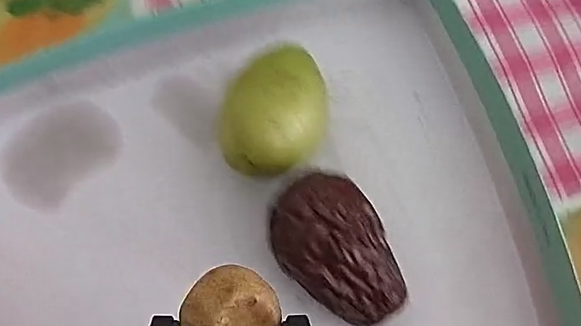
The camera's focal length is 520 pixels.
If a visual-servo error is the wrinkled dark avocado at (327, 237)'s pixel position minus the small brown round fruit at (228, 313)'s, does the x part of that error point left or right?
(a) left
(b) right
(b)

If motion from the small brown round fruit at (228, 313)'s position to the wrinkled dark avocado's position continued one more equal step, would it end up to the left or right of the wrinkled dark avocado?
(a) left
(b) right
(b)

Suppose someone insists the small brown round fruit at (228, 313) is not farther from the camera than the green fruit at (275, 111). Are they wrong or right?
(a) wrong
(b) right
(b)

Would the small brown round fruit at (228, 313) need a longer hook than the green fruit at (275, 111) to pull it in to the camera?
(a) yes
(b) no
(b)

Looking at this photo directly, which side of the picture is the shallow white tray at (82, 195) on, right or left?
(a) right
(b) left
(b)

